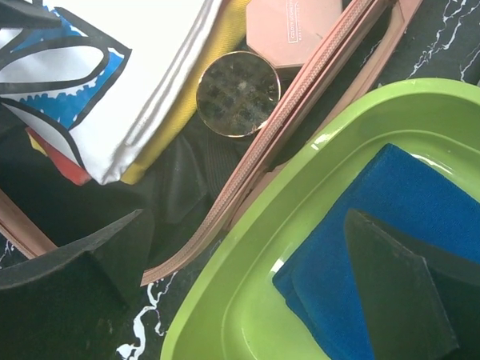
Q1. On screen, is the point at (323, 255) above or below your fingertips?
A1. below

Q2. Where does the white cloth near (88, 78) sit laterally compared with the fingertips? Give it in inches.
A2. 4.4 in left

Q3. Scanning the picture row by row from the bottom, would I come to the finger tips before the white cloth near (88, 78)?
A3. yes

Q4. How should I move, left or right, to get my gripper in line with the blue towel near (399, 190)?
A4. right

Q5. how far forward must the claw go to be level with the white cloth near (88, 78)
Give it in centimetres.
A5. 12.6 cm

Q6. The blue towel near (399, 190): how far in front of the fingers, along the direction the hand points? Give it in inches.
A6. 2.6 in

